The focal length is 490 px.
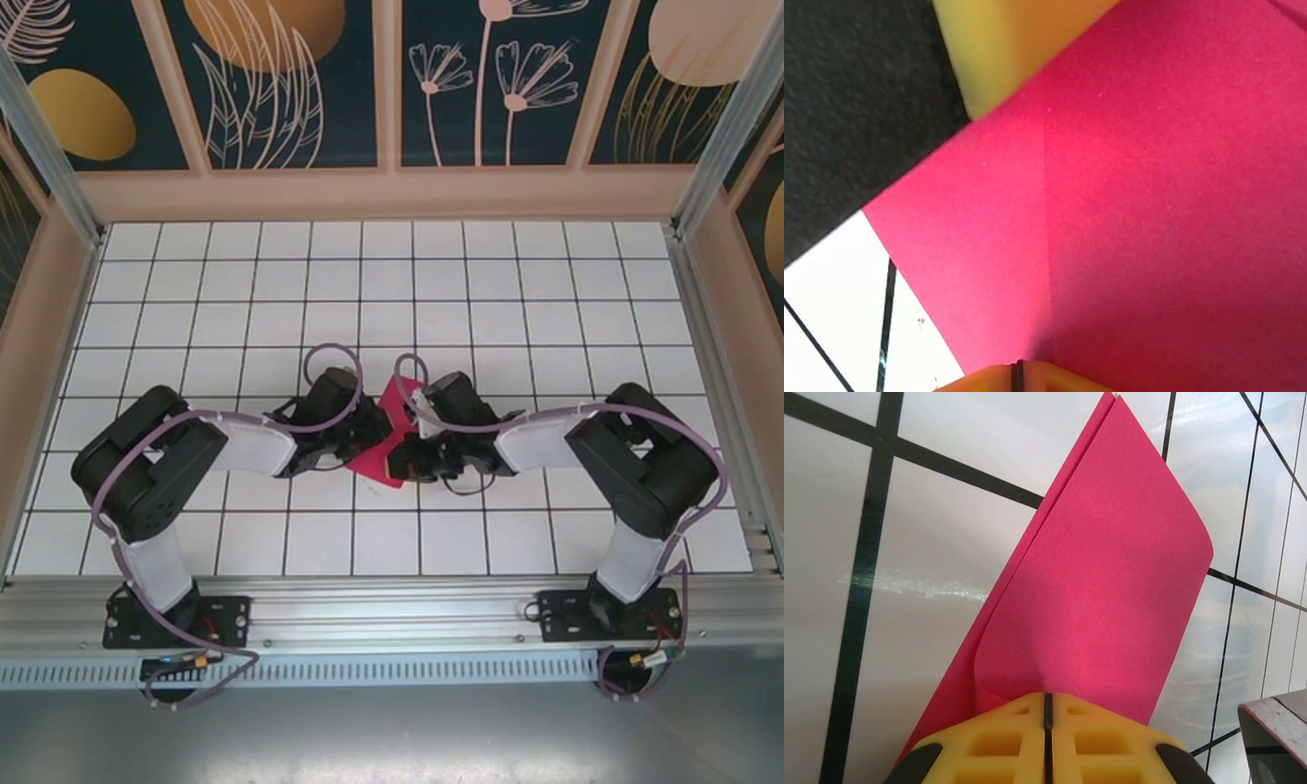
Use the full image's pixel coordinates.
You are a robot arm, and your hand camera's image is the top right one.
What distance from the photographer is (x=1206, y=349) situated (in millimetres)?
69

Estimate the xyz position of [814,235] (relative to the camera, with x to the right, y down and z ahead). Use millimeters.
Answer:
(-19, 3, 40)

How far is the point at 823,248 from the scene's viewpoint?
152mm

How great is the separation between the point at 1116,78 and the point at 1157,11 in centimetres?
1.0

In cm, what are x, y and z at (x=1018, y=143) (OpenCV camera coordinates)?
(-0.5, -0.9, 8.7)

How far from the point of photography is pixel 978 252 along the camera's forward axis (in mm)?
100

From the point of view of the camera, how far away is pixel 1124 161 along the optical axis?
74 millimetres

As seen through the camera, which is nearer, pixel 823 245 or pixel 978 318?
pixel 978 318

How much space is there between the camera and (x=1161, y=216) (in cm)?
7.1

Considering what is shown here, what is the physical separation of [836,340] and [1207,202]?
137 mm

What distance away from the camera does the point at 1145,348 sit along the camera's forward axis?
0.076m

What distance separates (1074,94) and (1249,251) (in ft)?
0.113

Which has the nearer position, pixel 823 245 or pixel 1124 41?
pixel 1124 41

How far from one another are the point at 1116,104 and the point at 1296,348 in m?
0.040

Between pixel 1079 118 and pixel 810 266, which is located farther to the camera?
pixel 810 266

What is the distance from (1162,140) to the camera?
0.069 m

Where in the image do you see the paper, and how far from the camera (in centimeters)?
(1194, 255), 6.8 centimeters

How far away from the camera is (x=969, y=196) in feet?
0.324
